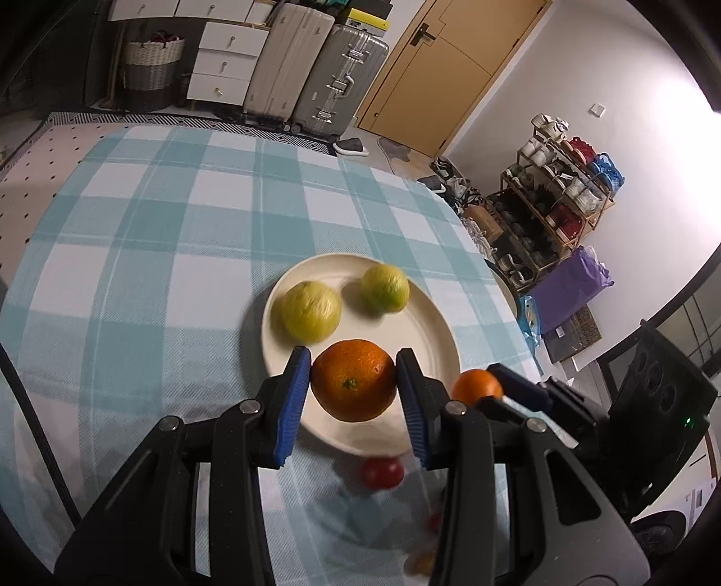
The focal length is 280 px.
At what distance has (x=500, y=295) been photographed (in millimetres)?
506

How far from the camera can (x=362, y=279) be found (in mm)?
332

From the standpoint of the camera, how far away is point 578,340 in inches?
53.72

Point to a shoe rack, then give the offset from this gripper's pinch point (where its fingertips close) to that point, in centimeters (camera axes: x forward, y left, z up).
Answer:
(554, 198), offset (133.8, -137.0, 61.1)

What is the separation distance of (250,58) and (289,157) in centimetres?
132.9

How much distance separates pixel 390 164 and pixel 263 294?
198.8 cm

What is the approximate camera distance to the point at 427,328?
0.33 meters

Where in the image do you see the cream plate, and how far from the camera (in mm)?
(419,333), 329 mm

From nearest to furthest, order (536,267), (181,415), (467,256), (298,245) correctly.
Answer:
(181,415) → (298,245) → (467,256) → (536,267)

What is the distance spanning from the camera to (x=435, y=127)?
2342mm

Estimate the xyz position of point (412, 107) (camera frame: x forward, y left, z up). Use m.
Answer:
(2.125, -0.538, 1.604)

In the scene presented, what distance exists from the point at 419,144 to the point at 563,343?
2.21 meters

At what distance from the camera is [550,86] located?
4.931 ft

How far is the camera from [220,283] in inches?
10.10

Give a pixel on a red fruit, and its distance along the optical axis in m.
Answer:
(382, 473), 0.189 m

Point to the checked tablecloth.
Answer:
(180, 252)

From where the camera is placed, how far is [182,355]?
0.20m

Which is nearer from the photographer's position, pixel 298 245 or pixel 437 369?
pixel 437 369

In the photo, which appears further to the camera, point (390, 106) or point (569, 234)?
point (390, 106)

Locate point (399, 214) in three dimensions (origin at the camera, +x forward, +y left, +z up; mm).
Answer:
(500, -83, 126)

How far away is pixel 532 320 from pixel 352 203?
113.2cm
